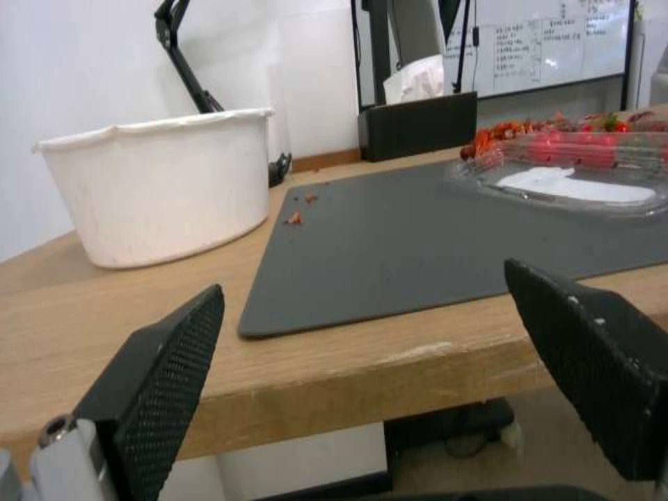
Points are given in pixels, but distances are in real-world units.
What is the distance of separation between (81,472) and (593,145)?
0.408 metres

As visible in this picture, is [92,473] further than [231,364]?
No

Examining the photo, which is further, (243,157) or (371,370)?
(243,157)

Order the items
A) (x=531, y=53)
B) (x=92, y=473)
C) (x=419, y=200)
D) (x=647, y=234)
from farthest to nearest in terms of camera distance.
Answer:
(x=531, y=53)
(x=419, y=200)
(x=647, y=234)
(x=92, y=473)

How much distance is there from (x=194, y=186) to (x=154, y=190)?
3.1 centimetres

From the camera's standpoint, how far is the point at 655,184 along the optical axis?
25.9 cm

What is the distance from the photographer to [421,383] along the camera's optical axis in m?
0.143

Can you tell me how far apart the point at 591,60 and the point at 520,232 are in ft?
9.982

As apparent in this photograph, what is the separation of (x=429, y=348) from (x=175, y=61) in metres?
0.657

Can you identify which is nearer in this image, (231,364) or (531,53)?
(231,364)

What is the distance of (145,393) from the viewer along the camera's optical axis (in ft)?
0.247

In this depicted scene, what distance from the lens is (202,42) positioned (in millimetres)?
695

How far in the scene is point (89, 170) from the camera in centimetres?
27.1

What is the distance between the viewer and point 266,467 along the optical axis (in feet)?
3.113

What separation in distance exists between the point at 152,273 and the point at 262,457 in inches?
30.44

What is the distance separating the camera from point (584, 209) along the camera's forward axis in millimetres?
244

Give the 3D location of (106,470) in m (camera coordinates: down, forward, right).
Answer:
(0.032, 0.067, -0.045)

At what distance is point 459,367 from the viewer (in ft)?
0.468

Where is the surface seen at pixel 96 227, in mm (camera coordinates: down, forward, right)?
(-18, 293, -204)

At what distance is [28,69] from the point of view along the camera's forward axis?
66.7cm

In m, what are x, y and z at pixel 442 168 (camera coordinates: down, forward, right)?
(-0.093, 0.484, 0.159)

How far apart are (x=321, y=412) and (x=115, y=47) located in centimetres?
77.1

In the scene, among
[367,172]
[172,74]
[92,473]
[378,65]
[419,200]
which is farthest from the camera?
[378,65]
